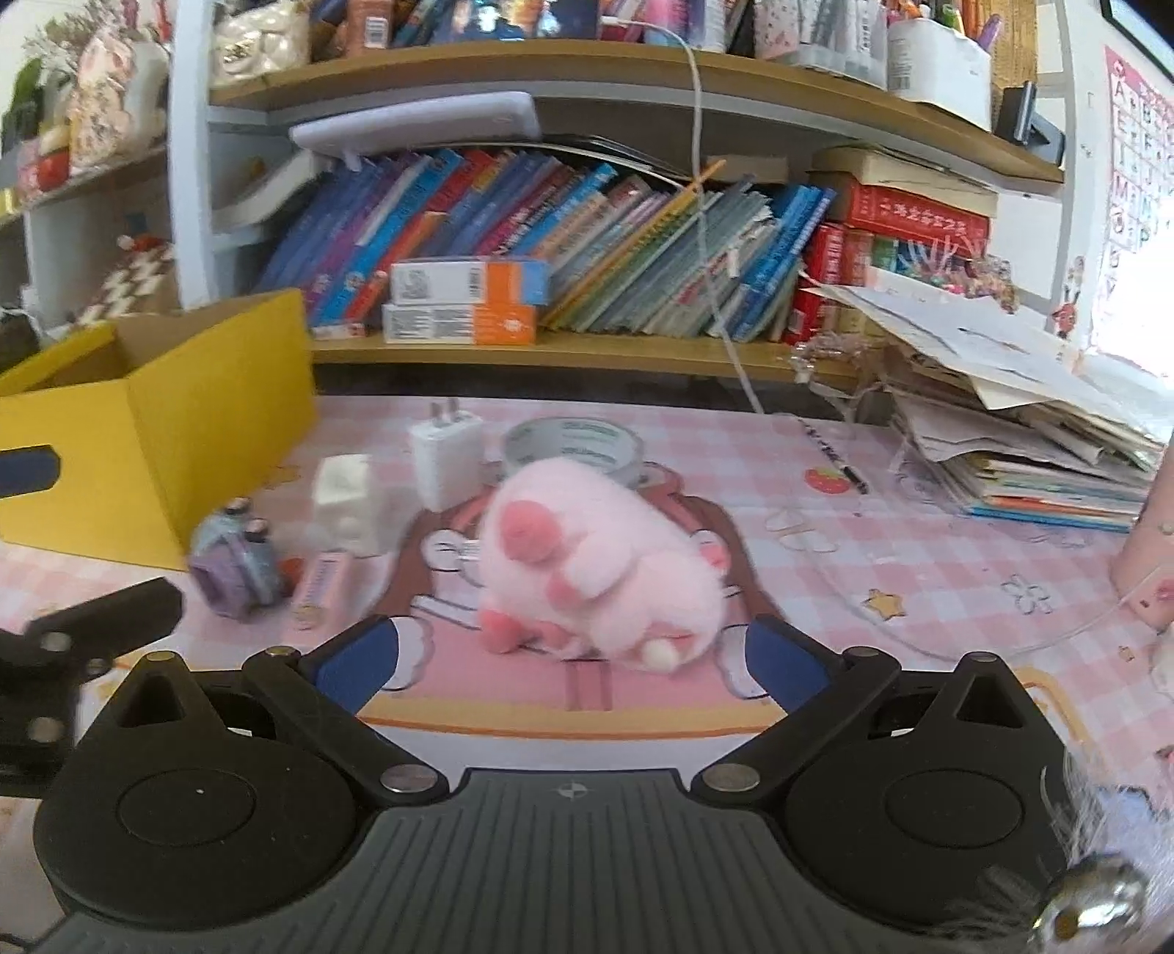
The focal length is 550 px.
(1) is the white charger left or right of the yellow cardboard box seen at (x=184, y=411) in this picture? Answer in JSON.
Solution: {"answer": "right"}
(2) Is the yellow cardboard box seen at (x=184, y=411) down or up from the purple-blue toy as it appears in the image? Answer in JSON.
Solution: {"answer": "up"}
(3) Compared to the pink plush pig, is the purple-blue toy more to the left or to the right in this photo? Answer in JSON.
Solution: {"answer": "left"}
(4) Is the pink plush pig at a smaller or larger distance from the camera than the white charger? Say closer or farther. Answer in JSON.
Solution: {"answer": "closer"}
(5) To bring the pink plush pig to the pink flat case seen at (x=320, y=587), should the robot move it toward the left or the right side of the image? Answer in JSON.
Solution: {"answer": "left"}
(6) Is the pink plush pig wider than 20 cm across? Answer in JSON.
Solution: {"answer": false}
